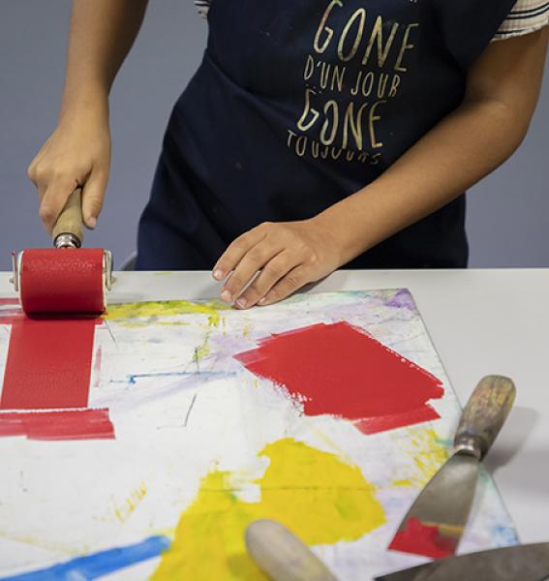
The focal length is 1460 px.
**The red rubber roller @ column 64, row 270 — how wide is it in reality?**
Somewhere near 0.11 meters.

**What's the distance from my viewpoint to the second palette knife @ column 455, row 474?**
The second palette knife @ column 455, row 474 sits about 1.30 meters away.

